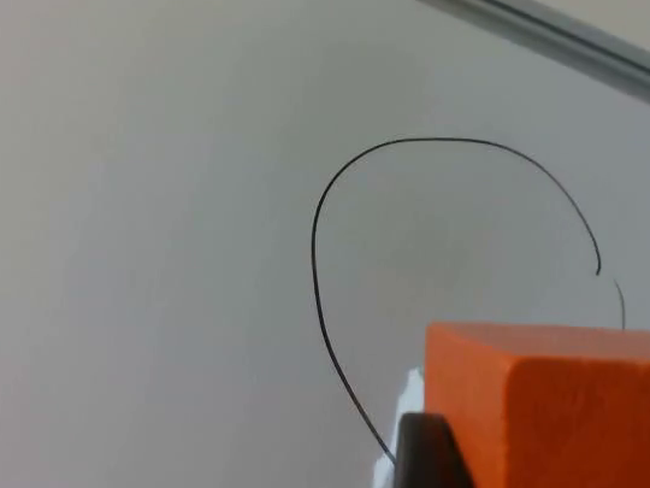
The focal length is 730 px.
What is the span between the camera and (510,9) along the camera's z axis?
0.932ft

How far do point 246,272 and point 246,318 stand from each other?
0.018 metres

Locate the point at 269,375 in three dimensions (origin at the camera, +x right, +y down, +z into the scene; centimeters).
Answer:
(-2.2, 5.1, 28.2)

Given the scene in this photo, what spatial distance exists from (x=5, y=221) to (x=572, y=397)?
253 mm

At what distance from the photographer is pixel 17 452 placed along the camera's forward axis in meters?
0.283

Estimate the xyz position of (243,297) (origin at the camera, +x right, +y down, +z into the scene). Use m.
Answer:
(-0.031, 0.021, 0.282)

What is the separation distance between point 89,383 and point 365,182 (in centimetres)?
13.2

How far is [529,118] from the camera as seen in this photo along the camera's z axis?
282 millimetres

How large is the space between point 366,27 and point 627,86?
0.101 m

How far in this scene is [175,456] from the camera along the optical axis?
282 mm

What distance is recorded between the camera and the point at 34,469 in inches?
11.14

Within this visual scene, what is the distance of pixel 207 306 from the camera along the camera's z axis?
0.927 ft

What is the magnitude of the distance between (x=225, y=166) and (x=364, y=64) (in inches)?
2.59

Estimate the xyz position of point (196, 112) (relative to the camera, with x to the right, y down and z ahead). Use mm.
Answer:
(-49, -51, 285)

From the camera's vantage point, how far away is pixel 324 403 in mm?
281

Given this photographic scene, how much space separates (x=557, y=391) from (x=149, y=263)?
221 millimetres

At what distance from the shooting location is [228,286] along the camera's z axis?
11.13 inches

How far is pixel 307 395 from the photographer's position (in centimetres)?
28.1
